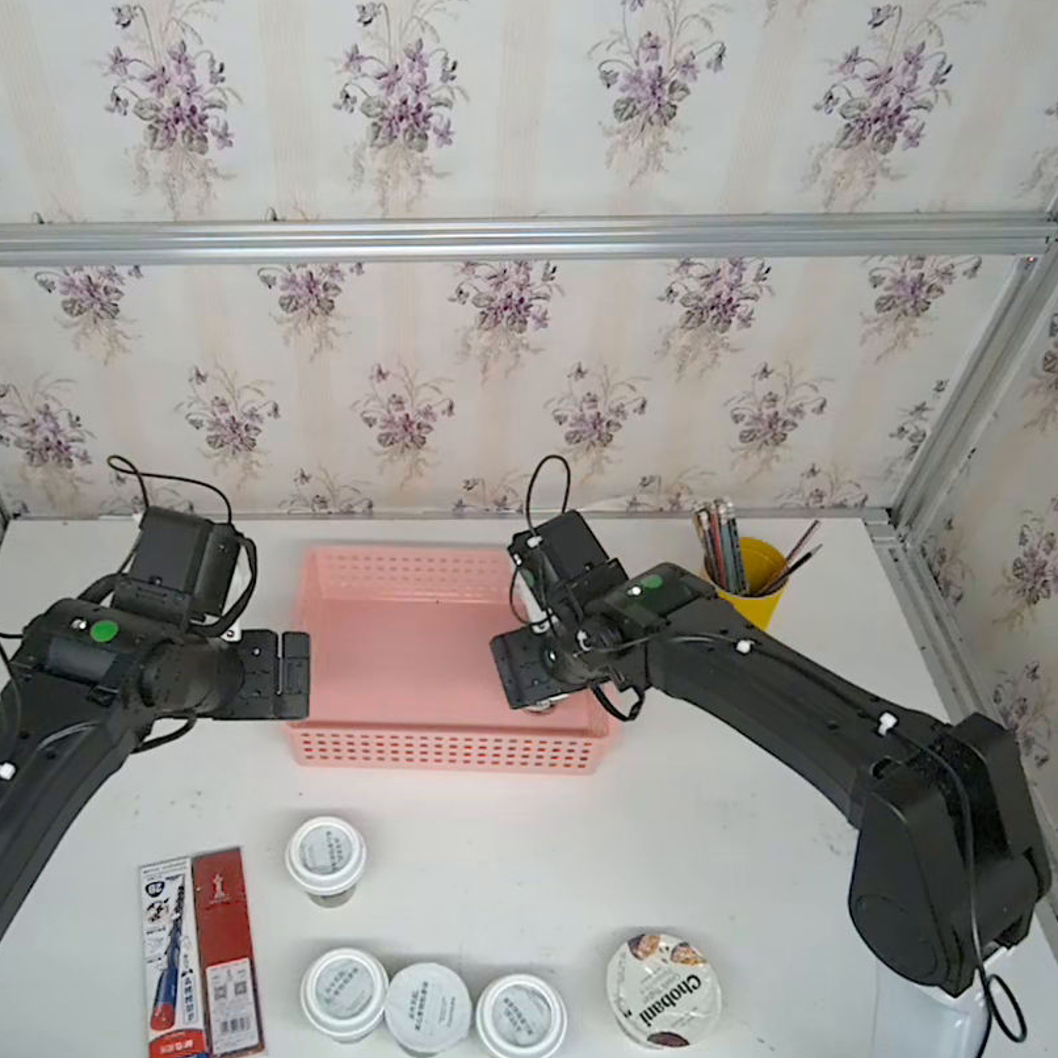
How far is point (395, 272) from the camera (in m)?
1.02
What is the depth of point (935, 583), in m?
1.23
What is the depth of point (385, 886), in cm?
92.5
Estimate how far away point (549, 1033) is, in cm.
75.7
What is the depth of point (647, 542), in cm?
125.8
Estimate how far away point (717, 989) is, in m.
0.80
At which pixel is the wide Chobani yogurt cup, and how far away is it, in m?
(664, 990), 0.808 m
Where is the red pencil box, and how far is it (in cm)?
(231, 986), 84.3 cm
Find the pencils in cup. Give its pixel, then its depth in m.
(718, 527), 0.998 m
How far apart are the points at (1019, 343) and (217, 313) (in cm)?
87.7
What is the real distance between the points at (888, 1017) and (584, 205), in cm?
77.5
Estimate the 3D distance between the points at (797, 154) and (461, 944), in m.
0.82
